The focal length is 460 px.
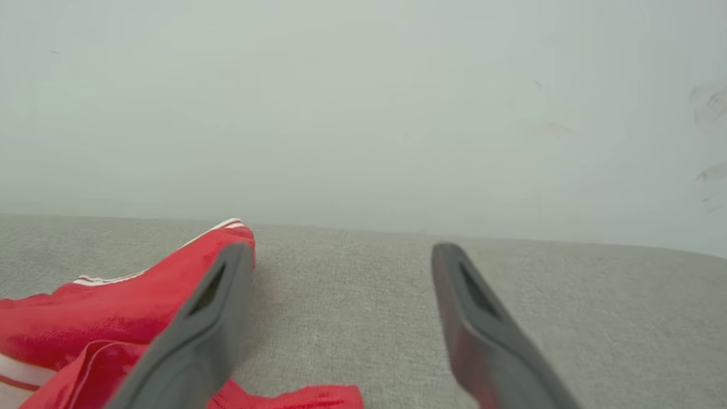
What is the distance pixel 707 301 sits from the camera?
37.0 centimetres

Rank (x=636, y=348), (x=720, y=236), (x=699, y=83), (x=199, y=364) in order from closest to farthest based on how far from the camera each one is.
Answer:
(x=199, y=364) → (x=636, y=348) → (x=699, y=83) → (x=720, y=236)

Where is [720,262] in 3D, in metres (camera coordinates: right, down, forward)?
(0.349, 0.057, 0.449)

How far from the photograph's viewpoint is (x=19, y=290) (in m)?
0.354

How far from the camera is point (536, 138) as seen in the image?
576 millimetres

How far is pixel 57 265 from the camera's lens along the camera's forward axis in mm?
393

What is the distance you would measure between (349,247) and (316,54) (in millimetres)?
257

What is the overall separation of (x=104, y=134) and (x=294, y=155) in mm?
278

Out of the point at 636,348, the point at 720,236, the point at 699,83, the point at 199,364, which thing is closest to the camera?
the point at 199,364

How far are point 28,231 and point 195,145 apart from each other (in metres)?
0.231

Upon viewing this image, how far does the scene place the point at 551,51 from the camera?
1.752ft

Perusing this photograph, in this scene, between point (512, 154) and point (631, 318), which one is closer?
point (631, 318)

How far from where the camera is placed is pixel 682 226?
0.606m

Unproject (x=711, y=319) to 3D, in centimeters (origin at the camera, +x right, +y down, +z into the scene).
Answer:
(26.6, 8.8, 34.7)

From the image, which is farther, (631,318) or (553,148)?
(553,148)

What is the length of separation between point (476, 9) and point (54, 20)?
52.9 centimetres

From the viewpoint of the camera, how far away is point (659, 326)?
0.337 metres

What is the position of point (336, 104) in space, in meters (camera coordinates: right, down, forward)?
(-0.035, -0.127, 0.579)

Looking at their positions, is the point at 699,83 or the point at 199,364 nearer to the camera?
the point at 199,364

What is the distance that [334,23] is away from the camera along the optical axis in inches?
21.28

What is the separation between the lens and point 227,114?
23.47 inches

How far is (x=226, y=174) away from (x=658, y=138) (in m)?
0.555

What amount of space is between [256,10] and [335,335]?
1.342 ft
